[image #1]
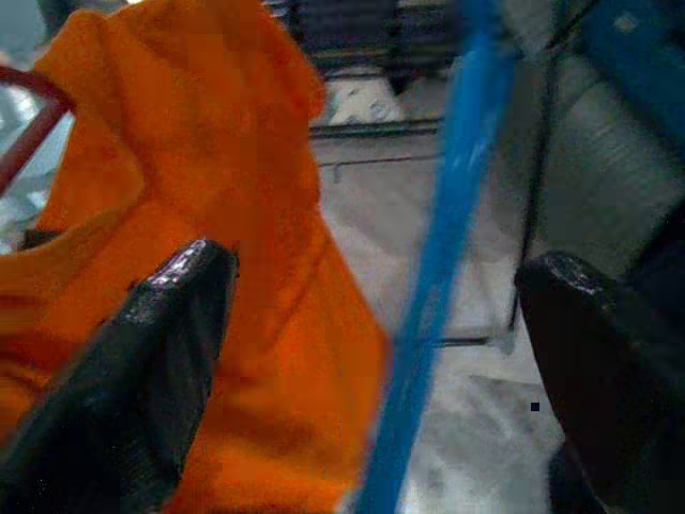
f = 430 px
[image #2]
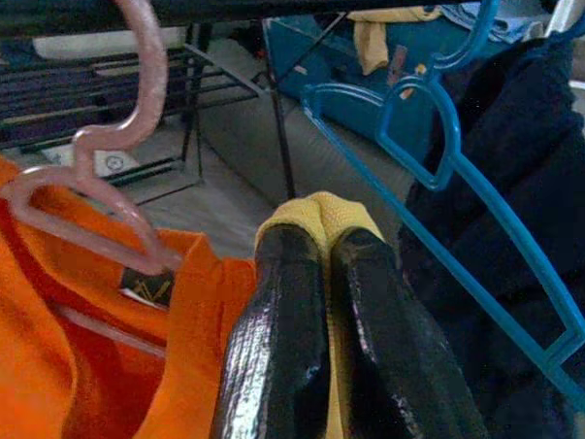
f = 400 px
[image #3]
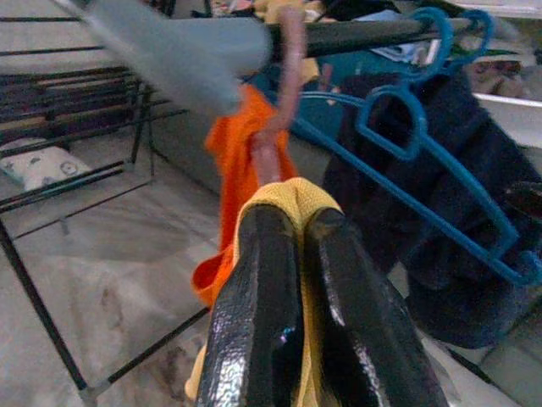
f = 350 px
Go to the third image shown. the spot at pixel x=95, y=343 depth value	82.9 cm
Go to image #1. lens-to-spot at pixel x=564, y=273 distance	8.2 cm
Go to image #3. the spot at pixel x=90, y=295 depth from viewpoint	92.3 cm
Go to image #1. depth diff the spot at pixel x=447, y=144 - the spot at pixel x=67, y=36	-8.6 cm
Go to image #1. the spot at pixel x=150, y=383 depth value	6.1 cm
